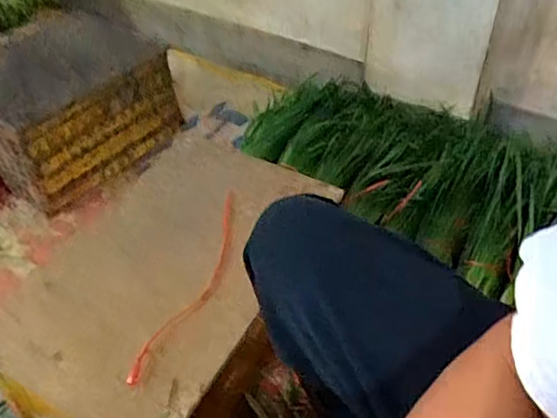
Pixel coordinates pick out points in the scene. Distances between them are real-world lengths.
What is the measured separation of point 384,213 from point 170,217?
423mm

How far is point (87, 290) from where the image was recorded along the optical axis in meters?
0.697

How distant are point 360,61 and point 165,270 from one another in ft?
2.908

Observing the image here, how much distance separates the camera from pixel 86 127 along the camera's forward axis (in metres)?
1.167

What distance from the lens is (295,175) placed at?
857 mm

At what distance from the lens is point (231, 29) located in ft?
5.117

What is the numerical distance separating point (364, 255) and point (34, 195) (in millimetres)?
899

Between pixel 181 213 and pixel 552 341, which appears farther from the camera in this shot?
pixel 181 213

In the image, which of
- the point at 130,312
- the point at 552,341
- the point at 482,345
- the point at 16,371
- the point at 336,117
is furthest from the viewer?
the point at 336,117

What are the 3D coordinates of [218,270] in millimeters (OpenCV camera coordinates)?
(-79, 81, 724)

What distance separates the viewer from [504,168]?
3.475 ft

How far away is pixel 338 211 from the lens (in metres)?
0.536

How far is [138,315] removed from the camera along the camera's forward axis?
2.199 ft

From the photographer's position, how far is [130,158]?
129.2cm

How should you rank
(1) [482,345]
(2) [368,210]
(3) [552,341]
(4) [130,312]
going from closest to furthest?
(3) [552,341]
(1) [482,345]
(4) [130,312]
(2) [368,210]

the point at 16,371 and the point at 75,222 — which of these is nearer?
the point at 16,371

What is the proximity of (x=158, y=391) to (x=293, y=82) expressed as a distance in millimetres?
1162

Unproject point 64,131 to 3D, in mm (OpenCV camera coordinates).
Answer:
(-440, -160, 1126)

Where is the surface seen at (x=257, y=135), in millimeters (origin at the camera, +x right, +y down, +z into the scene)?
(-42, -149, 1116)

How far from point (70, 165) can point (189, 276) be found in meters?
0.594

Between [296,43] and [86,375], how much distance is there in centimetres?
110.9

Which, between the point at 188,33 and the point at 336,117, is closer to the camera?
the point at 336,117

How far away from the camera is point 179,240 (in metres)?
0.767
